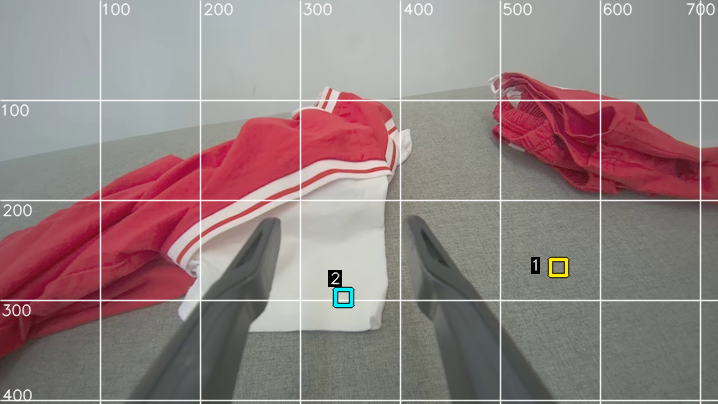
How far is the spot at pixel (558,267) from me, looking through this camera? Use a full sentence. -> The range from the camera to the spot at pixel (558,267) is 7.4 inches.
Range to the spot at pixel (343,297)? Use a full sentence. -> Along the camera's viewing axis, the spot at pixel (343,297) is 7.1 inches out.
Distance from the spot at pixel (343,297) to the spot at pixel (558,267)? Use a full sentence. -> Measured in 3D, the distance from the spot at pixel (558,267) to the spot at pixel (343,297) is 5.3 inches.
